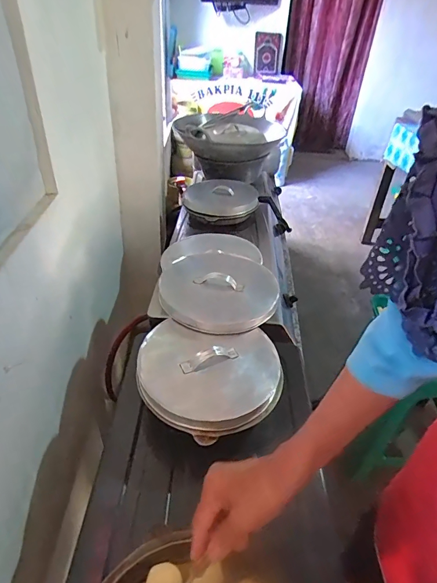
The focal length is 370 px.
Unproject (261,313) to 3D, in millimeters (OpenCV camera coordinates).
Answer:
(87, 45, 753)

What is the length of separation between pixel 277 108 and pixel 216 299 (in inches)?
90.23

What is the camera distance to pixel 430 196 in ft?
0.88

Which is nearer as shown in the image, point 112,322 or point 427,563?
point 427,563

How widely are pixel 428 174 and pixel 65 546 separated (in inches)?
38.13

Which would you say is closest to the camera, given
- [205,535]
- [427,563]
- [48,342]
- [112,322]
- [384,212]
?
[205,535]

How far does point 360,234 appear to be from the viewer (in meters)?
2.30

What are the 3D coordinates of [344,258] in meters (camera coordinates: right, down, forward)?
(0.733, -0.194, 2.177)

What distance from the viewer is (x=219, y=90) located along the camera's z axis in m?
2.62

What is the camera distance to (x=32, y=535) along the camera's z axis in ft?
2.46

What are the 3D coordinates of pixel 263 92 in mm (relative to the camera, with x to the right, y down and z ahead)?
(313, -1385, 2605)

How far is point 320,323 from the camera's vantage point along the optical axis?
1.70 m

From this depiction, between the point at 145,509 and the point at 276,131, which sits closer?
the point at 145,509

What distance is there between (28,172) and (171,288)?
338 millimetres

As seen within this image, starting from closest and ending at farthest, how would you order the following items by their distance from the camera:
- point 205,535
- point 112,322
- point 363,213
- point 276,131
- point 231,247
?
1. point 205,535
2. point 231,247
3. point 112,322
4. point 276,131
5. point 363,213

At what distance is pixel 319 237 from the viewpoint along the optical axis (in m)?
2.29

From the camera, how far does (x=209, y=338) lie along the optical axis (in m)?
0.73

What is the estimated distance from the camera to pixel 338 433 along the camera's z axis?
385mm

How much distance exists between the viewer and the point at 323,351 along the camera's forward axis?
161.6 cm

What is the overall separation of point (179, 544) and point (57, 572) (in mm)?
501

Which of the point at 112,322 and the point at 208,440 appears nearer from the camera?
the point at 208,440

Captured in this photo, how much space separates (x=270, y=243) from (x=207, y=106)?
5.855ft

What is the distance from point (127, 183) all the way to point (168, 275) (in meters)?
0.62
